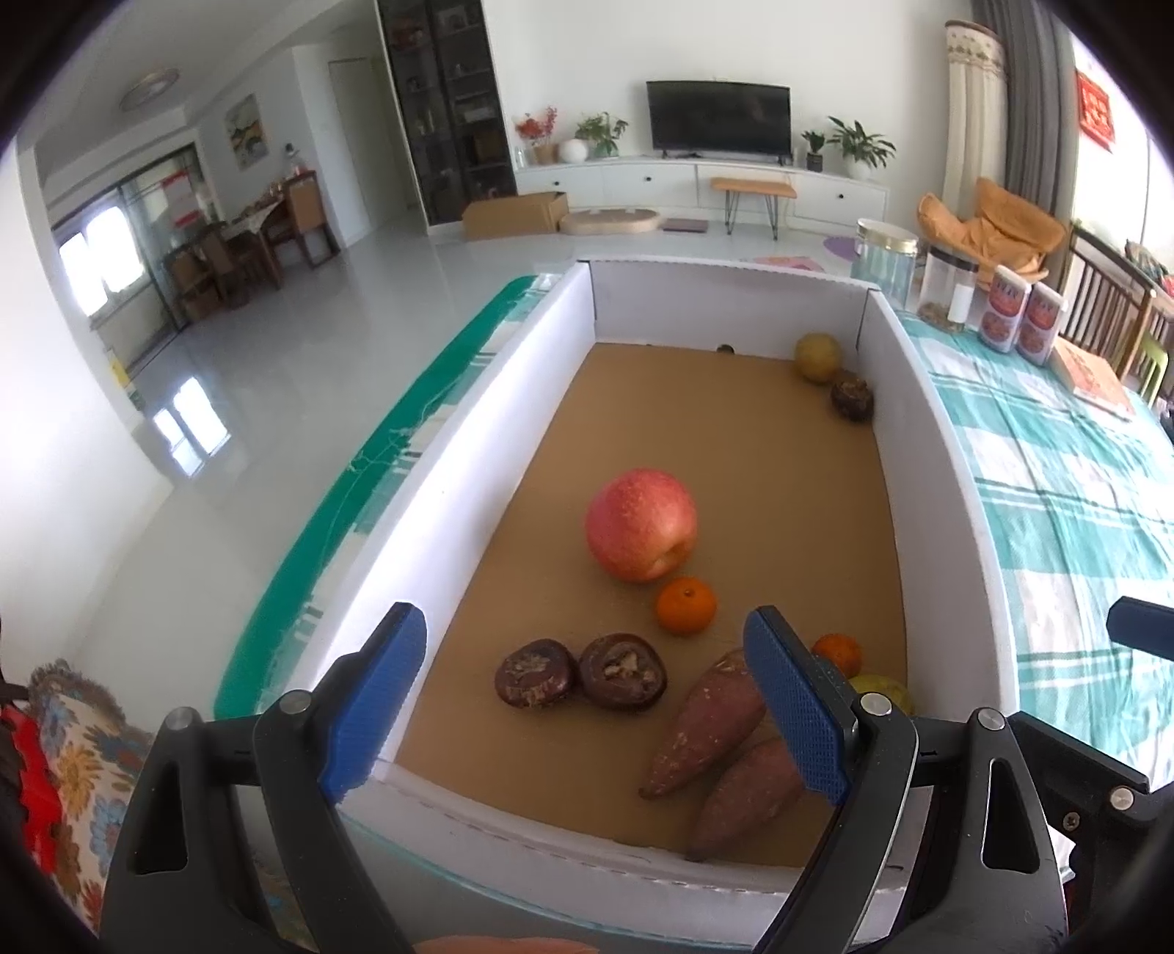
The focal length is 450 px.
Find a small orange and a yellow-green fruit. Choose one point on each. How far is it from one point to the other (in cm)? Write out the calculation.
Small orange: pixel (687, 604), depth ≈ 24.0 cm
Yellow-green fruit: pixel (817, 352), depth ≈ 37.1 cm
Difference across the image ≈ 25.0 cm
Depth difference = 37.1 - 24.0 = 13.1 cm
Total distance = √(difference across the image² + depth difference²) = √(25.0² + 13.1²) = 28.2 cm
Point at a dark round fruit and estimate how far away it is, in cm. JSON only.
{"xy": [621, 671], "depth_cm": 21.3}
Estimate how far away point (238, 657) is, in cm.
26.4
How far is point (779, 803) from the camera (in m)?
0.154
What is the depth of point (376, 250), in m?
3.065
